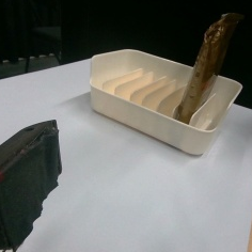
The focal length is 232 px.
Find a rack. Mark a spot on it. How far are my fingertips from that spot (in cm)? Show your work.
Where the fingertips would meet: at (166, 137), depth ≈ 11.2 cm
Rack: at (154, 124), depth ≈ 34.7 cm
Forward = object depth − fingertip depth = 34.7 − 11.2 = 23.5 cm
Right of the fingertips ≈ 0.4 cm
Down from the fingertips ≈ -0.5 cm
Straight-line distance = √(forward² + right² + down²) = √(23.5² + 0.4² + (-0.5)²) = 23.5 cm
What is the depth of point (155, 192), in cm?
27.0
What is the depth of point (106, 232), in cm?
21.7
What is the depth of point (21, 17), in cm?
211.5
